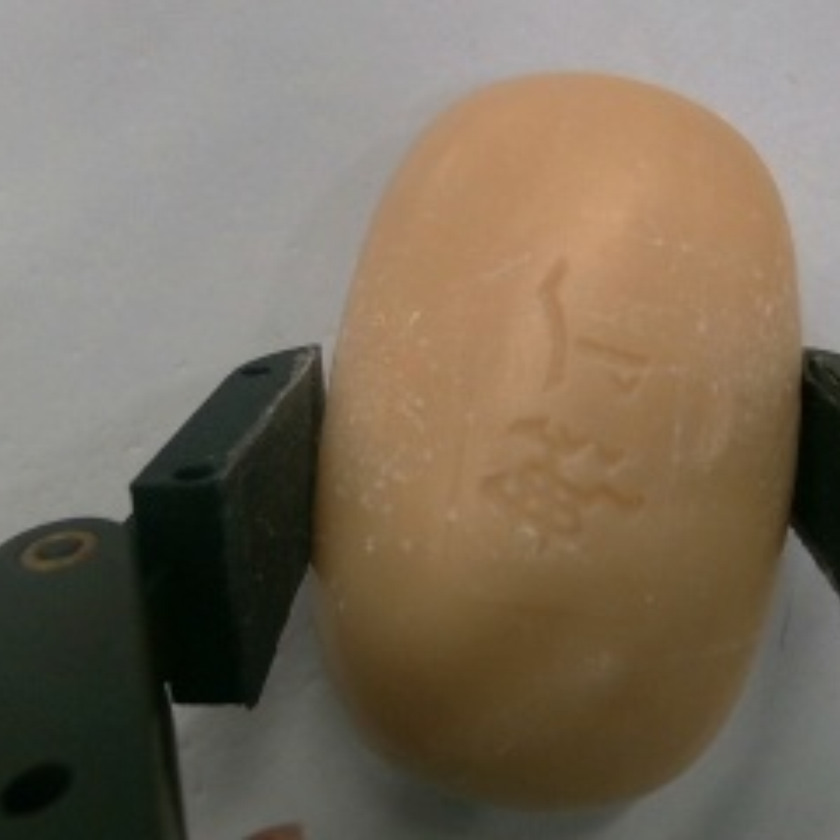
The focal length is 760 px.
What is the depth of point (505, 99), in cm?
9.0
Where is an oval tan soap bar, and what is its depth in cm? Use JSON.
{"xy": [565, 397], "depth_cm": 7.7}
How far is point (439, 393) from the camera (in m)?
0.079
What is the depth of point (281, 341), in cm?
11.0
